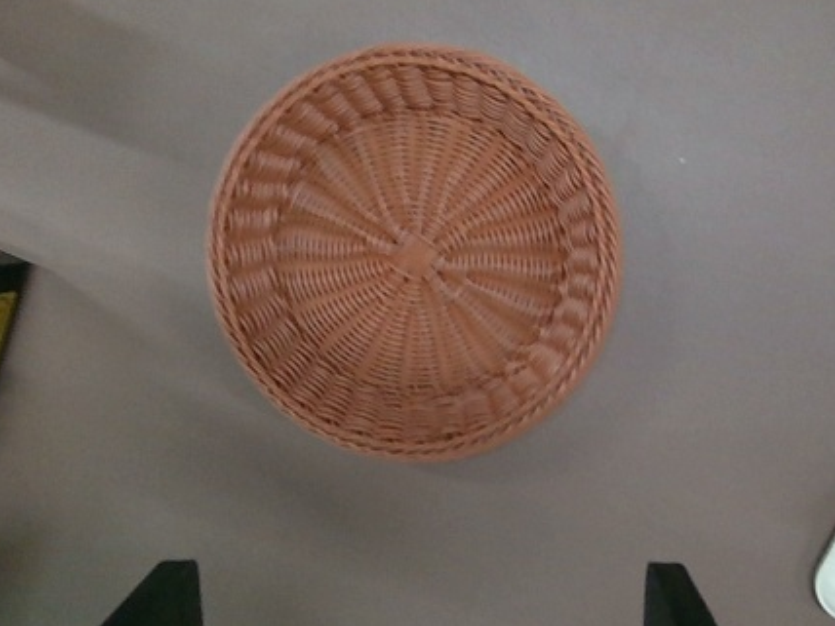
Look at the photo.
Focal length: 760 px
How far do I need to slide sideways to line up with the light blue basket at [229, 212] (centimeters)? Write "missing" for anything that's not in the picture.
missing

